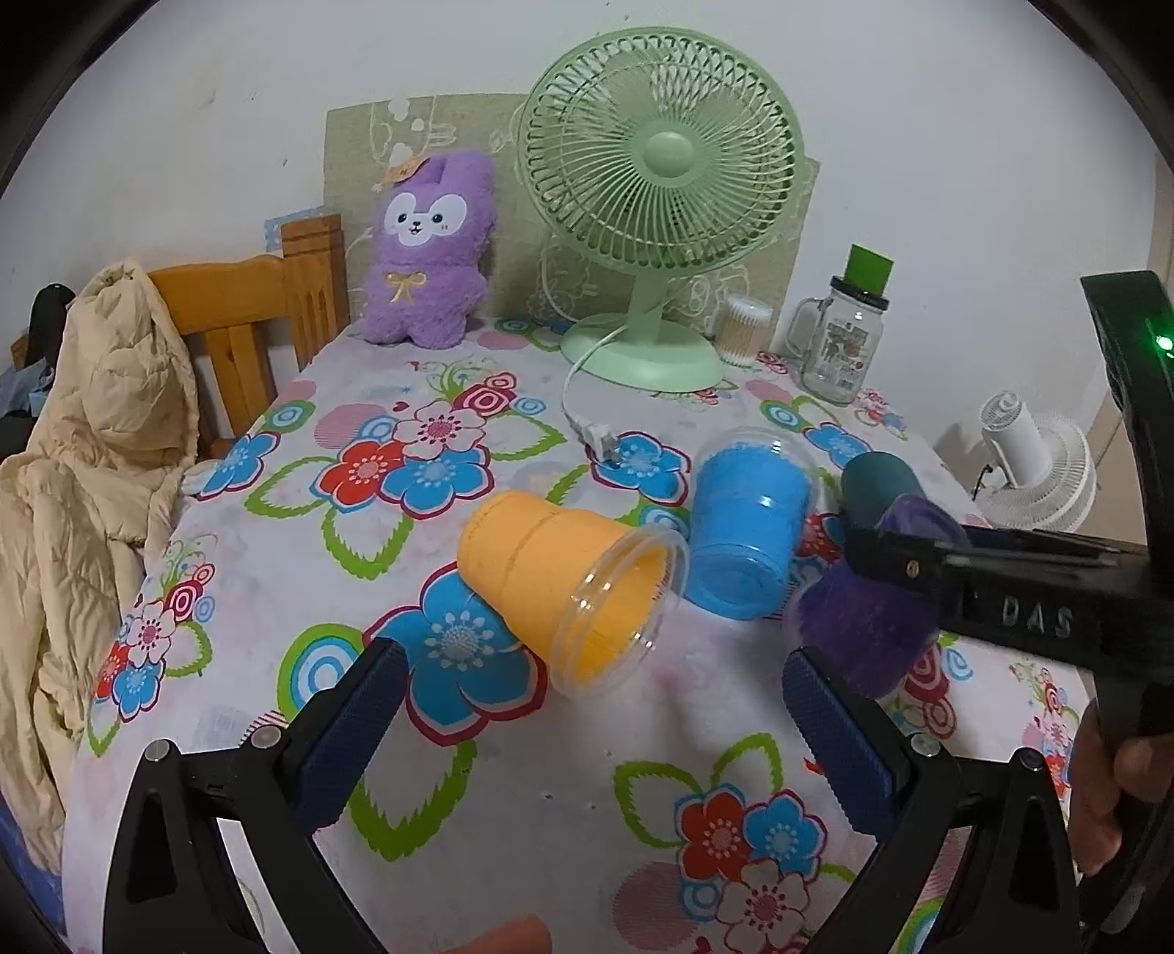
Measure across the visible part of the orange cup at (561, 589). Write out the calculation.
Actual size ≈ 6.0 cm
Endpoints: (543, 661), (583, 509)
Size in the image = √((583 − 543)² + (661 − 509)²) = 157 px
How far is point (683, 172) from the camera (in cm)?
24.2
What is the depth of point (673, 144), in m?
0.226
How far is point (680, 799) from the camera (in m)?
0.153
